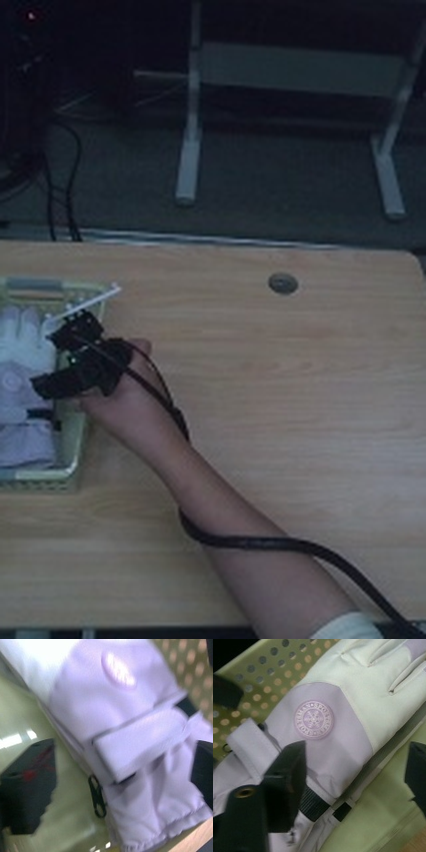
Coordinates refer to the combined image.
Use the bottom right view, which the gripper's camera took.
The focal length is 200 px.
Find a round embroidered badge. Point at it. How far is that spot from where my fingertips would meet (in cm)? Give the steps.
Where the fingertips would meet: at (352, 759), depth ≈ 11.2 cm
Round embroidered badge: at (313, 719), depth ≈ 13.8 cm
Forward = object depth − fingertip depth = 13.8 − 11.2 = 2.6 cm
Right of the fingertips ≈ -2.5 cm
Down from the fingertips ≈ -2.6 cm
Total distance = √(forward² + right² + down²) = √(2.6² + (-2.5)² + (-2.6)²) = 4.4 cm
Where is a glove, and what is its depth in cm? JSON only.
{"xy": [336, 724], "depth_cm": 13.8}
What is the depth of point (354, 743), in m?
0.129
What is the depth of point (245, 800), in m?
0.063
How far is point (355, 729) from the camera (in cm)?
13.3
